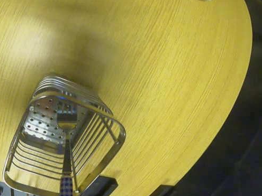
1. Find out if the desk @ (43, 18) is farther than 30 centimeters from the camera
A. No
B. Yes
A. No
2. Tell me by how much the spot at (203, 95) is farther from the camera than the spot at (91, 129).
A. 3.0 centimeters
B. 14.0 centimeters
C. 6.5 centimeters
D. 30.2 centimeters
C. 6.5 centimeters
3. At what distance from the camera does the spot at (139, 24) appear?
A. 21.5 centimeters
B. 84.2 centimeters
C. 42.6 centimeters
A. 21.5 centimeters
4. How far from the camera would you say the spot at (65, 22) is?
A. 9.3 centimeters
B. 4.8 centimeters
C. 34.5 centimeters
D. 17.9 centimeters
D. 17.9 centimeters
